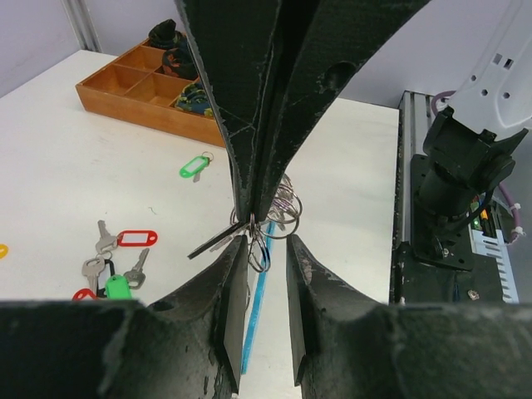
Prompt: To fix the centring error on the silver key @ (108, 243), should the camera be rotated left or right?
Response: Left

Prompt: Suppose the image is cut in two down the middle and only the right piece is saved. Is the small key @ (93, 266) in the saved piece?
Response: No

